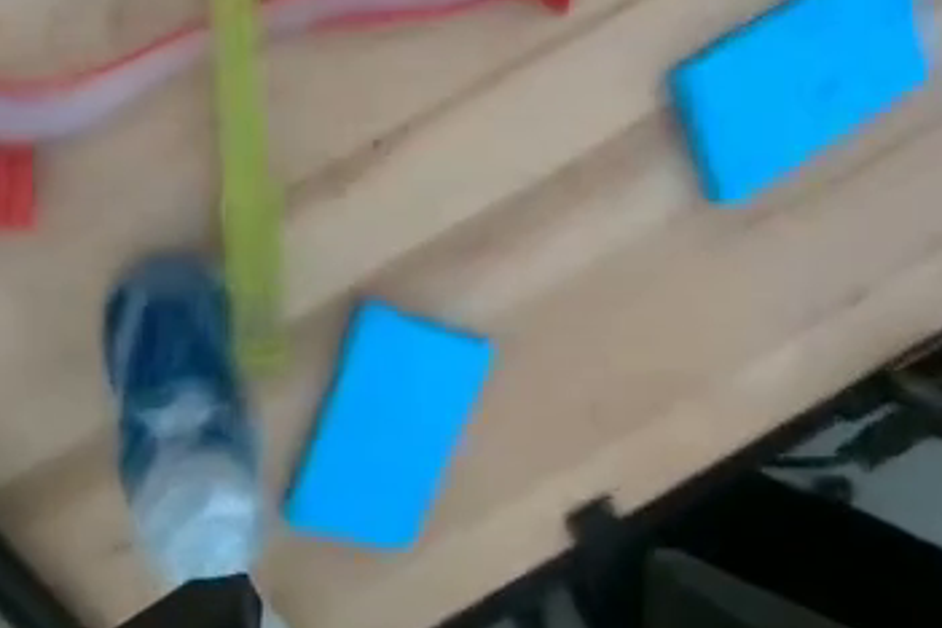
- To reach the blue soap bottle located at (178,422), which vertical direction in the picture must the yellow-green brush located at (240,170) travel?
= down
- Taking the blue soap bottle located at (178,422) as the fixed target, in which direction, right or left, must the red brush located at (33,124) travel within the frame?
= right
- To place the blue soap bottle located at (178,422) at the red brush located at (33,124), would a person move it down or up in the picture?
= up
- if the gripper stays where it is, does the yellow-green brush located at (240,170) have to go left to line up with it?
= No
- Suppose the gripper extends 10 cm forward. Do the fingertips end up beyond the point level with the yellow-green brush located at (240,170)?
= No
